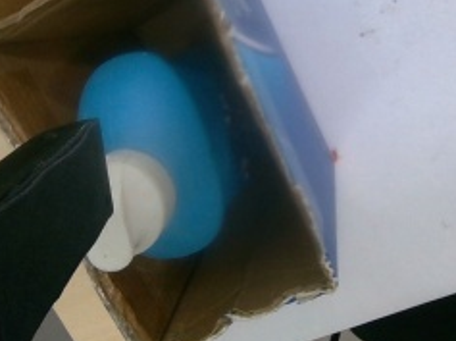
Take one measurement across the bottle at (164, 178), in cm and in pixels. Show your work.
Physical size ≈ 7.9 cm
Edges: (156, 55), (170, 256)
Apparent size = √((170 - 156)² + (256 - 55)²) = 201 px
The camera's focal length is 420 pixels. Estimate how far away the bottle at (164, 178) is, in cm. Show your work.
Depth = focal length × physical size / apparent size = 420 × 7.9 / 201 = 16.5 cm
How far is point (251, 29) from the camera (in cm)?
19.1
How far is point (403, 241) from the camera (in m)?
0.331
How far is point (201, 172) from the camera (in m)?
0.156
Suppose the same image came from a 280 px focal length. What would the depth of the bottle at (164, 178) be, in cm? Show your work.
Depth = focal length × physical size / apparent size = 280 × 7.9 / 201 = 11.0 cm
